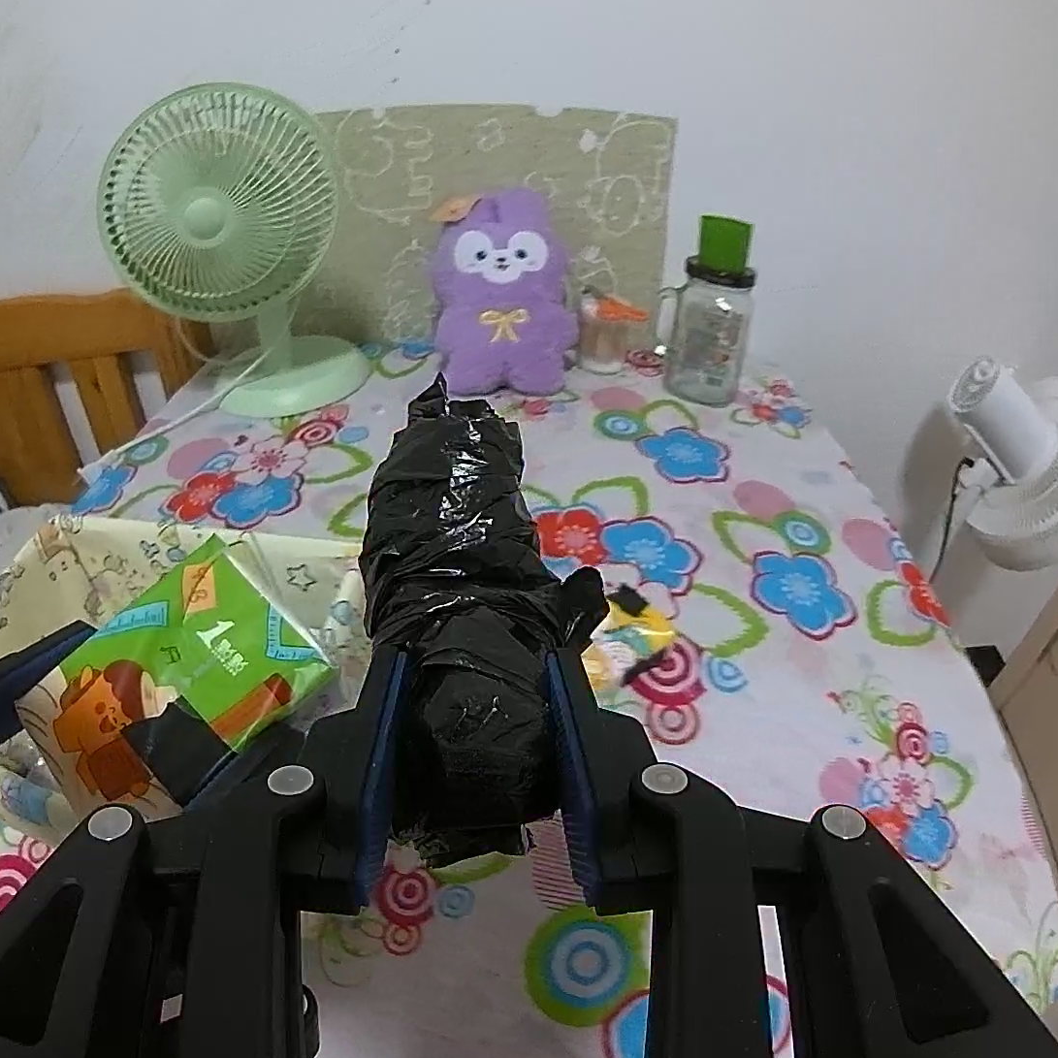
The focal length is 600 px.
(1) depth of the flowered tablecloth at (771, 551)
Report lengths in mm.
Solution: 392
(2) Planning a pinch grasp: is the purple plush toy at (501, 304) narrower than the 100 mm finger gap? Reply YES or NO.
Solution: NO
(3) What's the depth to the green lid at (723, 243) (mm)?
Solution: 474
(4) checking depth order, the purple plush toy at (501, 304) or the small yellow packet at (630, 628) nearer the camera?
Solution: small yellow packet
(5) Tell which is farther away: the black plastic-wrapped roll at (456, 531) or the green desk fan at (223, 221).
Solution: green desk fan
